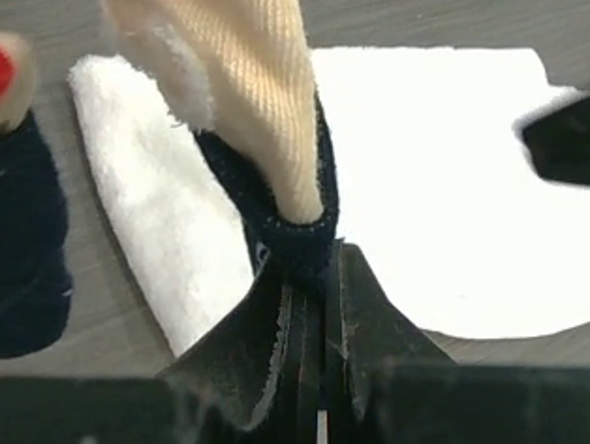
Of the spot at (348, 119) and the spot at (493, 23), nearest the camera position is the spot at (348, 119).
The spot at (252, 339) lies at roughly 0.091 m from the camera.
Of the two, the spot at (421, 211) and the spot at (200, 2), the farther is the spot at (421, 211).
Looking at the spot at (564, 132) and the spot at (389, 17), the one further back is the spot at (389, 17).
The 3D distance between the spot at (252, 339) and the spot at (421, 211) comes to 0.404 m.
